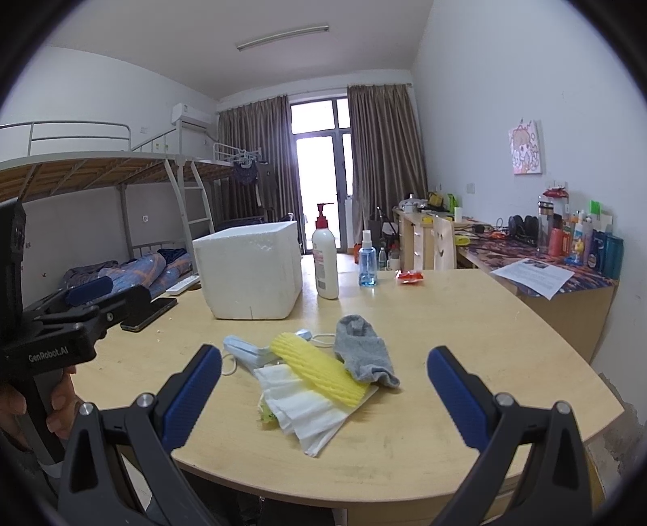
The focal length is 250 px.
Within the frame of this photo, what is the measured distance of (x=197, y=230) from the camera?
10.836 ft

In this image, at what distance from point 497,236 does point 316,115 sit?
3580 mm

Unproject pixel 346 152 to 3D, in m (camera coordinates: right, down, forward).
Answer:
(0.348, -1.940, 3.558)

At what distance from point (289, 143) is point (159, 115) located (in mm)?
2083

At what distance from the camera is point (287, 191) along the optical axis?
372.9 cm

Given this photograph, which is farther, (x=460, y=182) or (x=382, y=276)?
(x=460, y=182)

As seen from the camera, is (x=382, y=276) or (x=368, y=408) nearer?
(x=368, y=408)

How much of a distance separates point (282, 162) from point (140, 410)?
400.5 centimetres

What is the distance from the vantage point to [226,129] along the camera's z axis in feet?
11.50

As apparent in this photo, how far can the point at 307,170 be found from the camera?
147.83 inches

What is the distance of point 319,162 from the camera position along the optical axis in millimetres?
3693

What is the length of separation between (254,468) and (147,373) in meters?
0.24

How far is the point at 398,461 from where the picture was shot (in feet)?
0.54

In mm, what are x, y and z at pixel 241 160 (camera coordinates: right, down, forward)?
(-1042, -1450, 2773)

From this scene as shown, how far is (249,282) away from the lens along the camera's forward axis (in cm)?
42.5

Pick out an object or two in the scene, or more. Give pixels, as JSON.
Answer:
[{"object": "yellow foam net", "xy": [320, 370]}, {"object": "grey sock", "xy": [363, 353]}]

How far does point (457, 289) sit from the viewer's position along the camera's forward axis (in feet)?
1.66

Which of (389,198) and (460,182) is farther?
(389,198)
